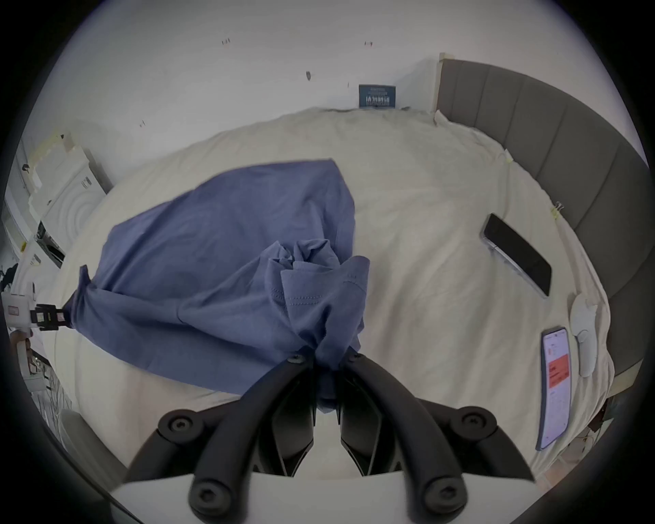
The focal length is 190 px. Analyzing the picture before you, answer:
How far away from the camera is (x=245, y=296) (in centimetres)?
19.1

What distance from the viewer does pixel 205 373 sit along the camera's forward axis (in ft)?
0.497

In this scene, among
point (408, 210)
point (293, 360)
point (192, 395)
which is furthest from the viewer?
point (408, 210)

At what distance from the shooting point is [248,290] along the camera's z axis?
0.644ft

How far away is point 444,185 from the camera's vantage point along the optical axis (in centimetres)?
27.3

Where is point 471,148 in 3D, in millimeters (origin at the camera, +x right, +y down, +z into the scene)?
(378, -301, 359)

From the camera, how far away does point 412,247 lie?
21.7 cm

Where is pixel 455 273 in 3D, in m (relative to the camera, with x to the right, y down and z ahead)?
(0.149, 0.013, 0.195)

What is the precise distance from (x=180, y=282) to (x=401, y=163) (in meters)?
0.412

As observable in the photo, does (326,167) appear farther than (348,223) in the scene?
Yes

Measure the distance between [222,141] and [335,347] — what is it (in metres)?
0.790

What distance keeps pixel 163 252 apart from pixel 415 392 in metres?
0.395

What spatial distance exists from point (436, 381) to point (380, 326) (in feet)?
0.256

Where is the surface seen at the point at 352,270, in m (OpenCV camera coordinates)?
(0.019, 0.006, 0.146)

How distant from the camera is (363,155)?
34.5 centimetres

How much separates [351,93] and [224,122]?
63.1cm

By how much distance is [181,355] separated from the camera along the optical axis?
15.9 centimetres

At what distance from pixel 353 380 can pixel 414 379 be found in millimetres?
115

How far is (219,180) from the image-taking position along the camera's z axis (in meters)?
0.312

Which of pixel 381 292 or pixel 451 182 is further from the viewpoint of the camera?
pixel 451 182

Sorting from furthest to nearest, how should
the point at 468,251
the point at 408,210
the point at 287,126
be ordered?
the point at 287,126 > the point at 408,210 > the point at 468,251

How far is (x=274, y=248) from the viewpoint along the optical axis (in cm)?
21.3

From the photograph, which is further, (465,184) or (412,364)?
(465,184)
